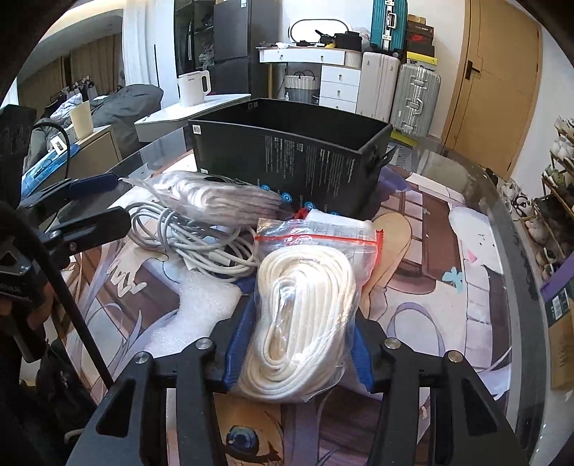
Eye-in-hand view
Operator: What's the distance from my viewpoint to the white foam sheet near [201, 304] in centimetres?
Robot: Estimated at 10.7 cm.
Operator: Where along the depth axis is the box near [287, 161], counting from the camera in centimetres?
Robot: Roughly 14.8 cm.
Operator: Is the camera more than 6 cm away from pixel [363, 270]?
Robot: Yes
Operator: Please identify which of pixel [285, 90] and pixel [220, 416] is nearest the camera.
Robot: Pixel [220, 416] is nearer the lens.
